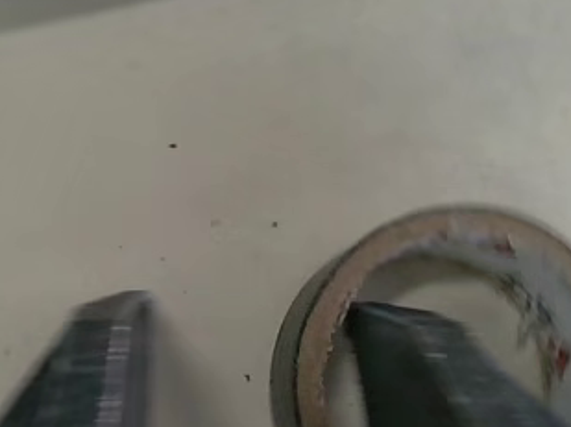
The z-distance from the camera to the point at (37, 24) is 116 mm.
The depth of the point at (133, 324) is 94 mm.
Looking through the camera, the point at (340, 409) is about 109 mm away.
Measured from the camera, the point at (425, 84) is 128 mm away.
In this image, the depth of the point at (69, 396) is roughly 70 mm.
